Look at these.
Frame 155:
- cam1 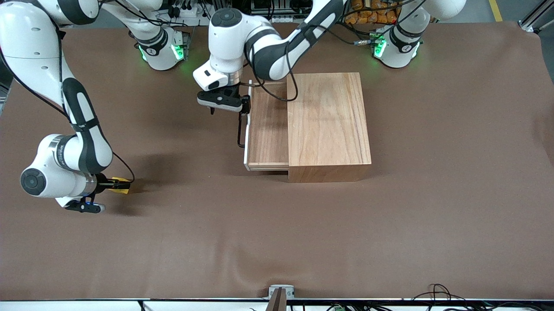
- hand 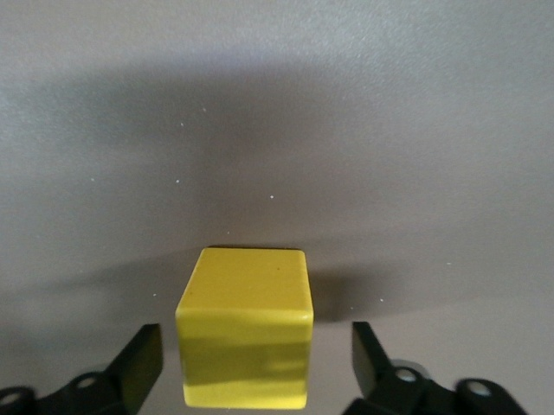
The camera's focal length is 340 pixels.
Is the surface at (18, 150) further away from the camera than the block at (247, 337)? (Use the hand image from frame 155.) Yes
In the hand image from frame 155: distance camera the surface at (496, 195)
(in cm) 16.0
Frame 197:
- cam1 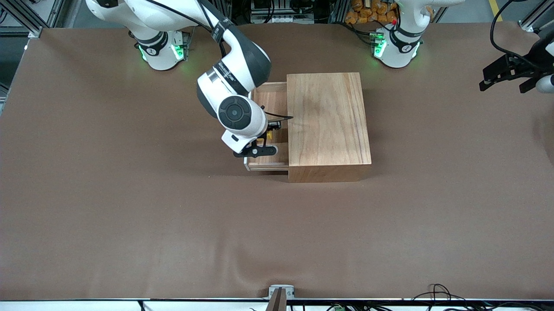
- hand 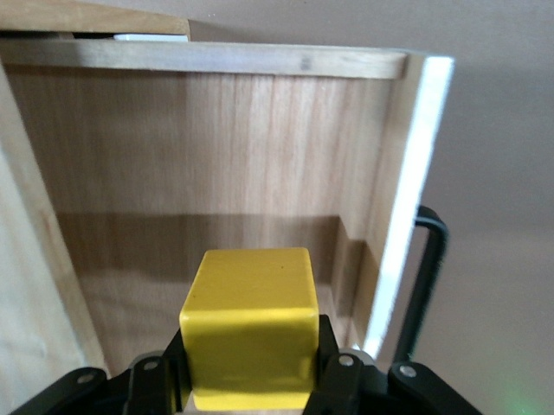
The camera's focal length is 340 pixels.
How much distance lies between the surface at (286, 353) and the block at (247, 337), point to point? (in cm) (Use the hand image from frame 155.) 1.7
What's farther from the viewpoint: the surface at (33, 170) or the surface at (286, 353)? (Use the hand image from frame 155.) surface at (33, 170)
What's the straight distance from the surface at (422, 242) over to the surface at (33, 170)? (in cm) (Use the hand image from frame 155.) 19.1
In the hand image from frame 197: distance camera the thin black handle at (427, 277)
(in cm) 17.4
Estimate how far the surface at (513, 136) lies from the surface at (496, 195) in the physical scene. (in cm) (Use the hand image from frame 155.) 2.8
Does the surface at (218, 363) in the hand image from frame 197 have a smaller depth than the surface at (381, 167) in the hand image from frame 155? Yes
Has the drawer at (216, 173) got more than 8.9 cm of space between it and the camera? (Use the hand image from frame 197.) Yes
